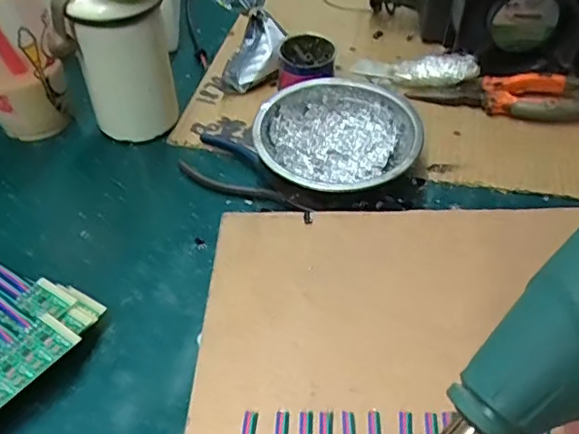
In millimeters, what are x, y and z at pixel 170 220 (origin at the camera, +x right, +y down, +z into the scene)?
(-88, 3, 440)

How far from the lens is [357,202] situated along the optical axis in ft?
1.467

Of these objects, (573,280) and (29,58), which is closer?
(573,280)

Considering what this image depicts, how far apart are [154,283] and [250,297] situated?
86 millimetres

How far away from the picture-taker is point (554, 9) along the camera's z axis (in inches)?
19.57

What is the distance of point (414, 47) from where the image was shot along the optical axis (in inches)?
23.30

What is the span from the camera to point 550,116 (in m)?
0.506

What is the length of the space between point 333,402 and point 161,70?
304mm

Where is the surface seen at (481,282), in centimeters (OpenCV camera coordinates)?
(11.7, 4.0, 35.0)

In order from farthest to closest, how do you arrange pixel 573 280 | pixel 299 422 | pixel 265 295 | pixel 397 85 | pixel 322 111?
pixel 397 85, pixel 322 111, pixel 265 295, pixel 299 422, pixel 573 280

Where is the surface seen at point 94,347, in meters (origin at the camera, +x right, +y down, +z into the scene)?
(-0.119, 0.080, 0.365)

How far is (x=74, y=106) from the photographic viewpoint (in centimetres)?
51.5

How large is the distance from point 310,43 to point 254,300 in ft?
0.893

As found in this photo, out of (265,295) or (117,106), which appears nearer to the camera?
(265,295)

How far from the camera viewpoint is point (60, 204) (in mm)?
453

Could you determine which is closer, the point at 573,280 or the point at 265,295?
the point at 573,280

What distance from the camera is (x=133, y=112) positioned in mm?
478

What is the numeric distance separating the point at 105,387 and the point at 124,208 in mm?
150

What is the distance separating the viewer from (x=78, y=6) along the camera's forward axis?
1.352 ft

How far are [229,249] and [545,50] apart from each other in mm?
385

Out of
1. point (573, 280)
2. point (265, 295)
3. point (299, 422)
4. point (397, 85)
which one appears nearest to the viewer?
point (573, 280)

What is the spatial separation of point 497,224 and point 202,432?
0.749 ft

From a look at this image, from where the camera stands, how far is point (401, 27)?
2.014 feet
